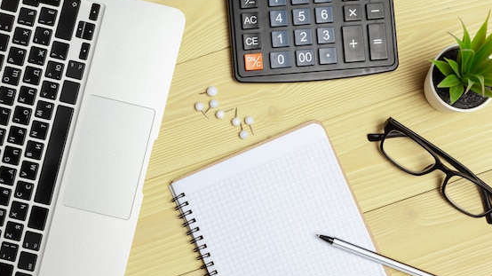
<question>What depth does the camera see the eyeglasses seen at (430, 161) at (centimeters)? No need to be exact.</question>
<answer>It's about 82 centimetres away.</answer>
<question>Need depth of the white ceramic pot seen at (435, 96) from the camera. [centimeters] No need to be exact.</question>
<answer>79 centimetres or so.</answer>
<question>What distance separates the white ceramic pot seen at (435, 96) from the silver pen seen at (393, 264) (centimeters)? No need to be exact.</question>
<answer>I'd say 16 centimetres.</answer>
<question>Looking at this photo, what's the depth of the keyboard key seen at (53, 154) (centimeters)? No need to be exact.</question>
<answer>I'd estimate 78 centimetres.</answer>
